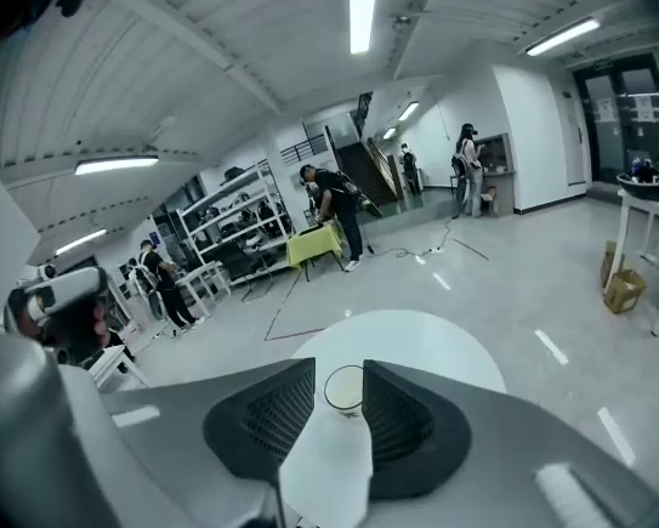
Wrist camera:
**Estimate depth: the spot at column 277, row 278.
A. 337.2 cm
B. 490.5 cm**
A.

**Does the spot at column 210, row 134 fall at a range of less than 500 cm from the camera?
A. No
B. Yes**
B.

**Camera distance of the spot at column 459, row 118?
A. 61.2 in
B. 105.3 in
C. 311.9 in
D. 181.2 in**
B.

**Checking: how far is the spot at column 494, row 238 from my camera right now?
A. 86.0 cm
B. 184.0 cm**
B.

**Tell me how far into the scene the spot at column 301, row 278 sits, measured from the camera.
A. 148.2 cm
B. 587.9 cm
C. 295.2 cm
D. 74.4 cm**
C.

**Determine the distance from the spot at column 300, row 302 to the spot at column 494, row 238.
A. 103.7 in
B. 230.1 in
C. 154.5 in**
A.

